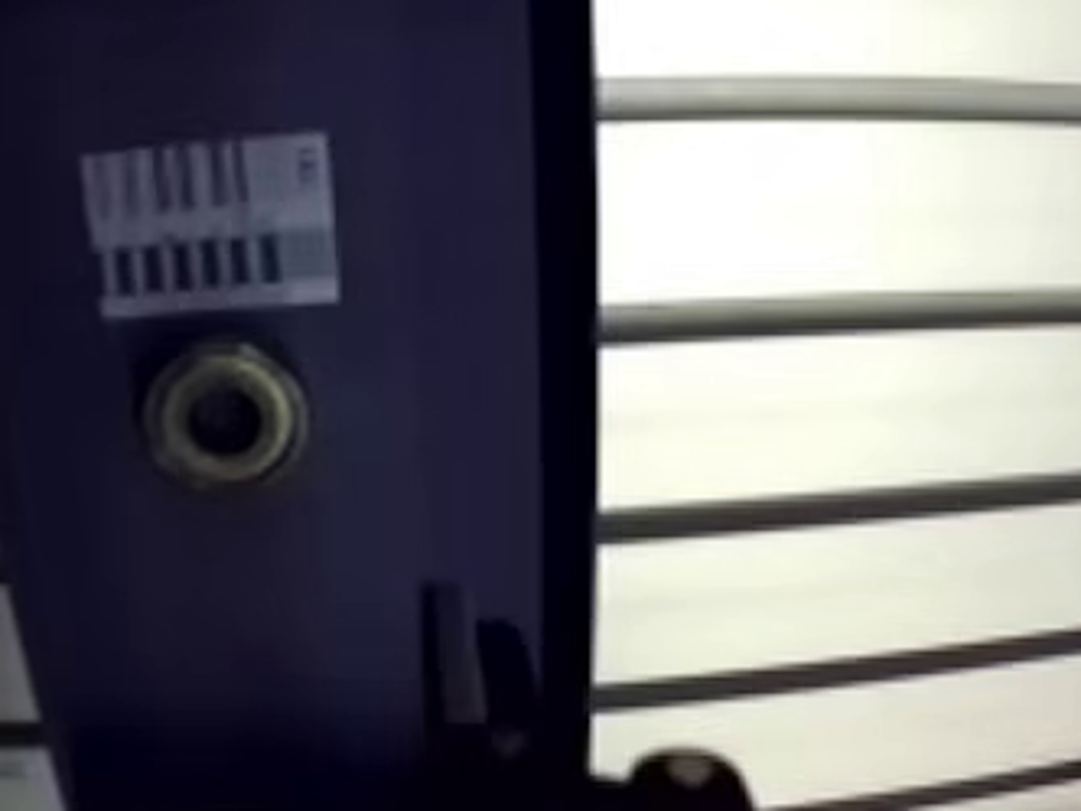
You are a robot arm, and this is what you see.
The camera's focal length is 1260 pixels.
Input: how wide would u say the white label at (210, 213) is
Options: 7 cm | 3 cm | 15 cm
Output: 3 cm
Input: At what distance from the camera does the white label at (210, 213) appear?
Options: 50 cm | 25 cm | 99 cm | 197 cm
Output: 25 cm
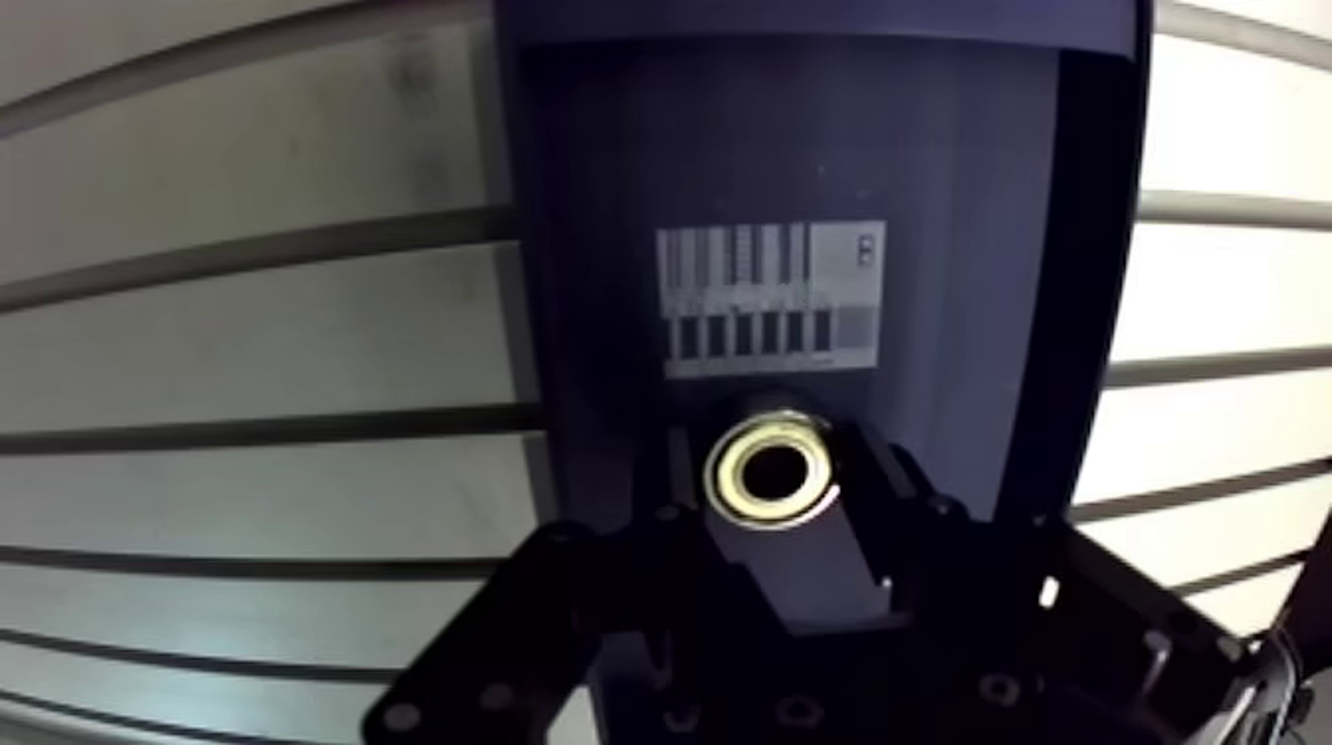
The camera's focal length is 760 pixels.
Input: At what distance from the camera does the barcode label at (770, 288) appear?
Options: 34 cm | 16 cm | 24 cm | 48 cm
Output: 16 cm
